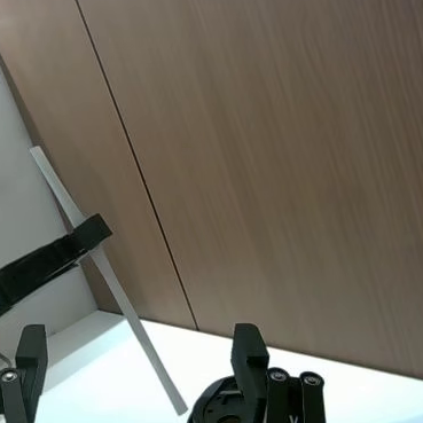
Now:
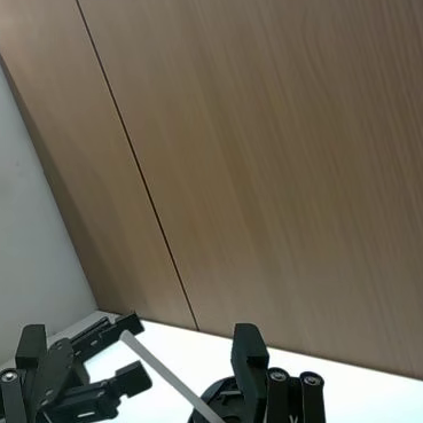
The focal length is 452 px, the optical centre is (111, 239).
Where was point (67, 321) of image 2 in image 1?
[66, 321]
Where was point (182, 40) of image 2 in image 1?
[182, 39]
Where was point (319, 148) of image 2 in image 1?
[319, 147]
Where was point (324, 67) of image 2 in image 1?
[325, 65]
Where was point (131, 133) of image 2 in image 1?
[130, 133]
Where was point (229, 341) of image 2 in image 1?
[229, 340]
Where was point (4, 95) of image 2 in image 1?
[3, 95]
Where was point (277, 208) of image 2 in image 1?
[277, 207]
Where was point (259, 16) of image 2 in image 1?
[259, 15]
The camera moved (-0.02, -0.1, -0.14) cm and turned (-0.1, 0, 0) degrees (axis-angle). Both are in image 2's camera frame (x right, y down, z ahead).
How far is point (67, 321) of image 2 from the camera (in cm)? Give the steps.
Match in image 1: (66, 321)
Lens distortion: small
Without the rotation = (66, 321) rotated by (0.1, 0, 0) degrees = (66, 320)
Disparity in x = 66 - 67 = -1 px, too small to triangulate
Depth by eye ≈ 104.0 cm
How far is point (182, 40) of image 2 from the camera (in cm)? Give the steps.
Match in image 1: (182, 39)
Lens distortion: small
Without the rotation = (182, 39) rotated by (0.1, 0, 0) degrees = (182, 38)
Disparity in y = 38 - 40 = -2 px, too small to triangulate
Depth by eye ≈ 53.9 cm
